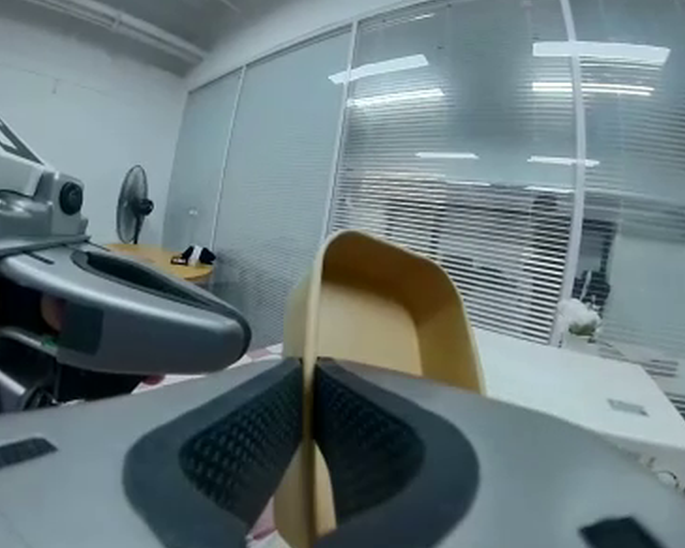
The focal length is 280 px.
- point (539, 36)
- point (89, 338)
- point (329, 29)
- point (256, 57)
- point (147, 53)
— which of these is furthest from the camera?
point (147, 53)

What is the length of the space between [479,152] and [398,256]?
106.4 cm

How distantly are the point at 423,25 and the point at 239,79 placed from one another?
1.531m

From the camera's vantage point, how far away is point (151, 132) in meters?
2.276

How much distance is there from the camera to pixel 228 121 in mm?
1922

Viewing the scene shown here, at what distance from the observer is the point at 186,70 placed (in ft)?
7.713

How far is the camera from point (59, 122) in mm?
1592

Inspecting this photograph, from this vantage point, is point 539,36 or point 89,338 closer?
point 89,338

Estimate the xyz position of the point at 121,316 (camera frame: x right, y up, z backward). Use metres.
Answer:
(-0.080, -0.019, -0.087)

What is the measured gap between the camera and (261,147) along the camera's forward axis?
1.697m

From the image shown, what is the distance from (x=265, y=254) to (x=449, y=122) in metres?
1.248

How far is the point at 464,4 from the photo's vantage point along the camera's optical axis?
35.54 inches

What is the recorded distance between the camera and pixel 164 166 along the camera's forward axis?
2474 mm

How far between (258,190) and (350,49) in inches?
40.68

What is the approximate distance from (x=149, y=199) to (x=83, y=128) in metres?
0.978

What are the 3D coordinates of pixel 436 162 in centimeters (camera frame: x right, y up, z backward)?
(39.7, 45.1, -109.0)

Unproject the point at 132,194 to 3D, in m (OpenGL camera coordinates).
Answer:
(-1.964, 0.688, -2.156)

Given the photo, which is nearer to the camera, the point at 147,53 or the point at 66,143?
the point at 66,143

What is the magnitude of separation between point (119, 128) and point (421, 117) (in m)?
2.797

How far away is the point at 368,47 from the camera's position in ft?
3.937

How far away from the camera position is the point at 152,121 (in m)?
2.257

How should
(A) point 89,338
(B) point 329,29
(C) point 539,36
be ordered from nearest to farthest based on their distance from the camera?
(A) point 89,338 → (C) point 539,36 → (B) point 329,29

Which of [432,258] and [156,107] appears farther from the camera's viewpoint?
[156,107]
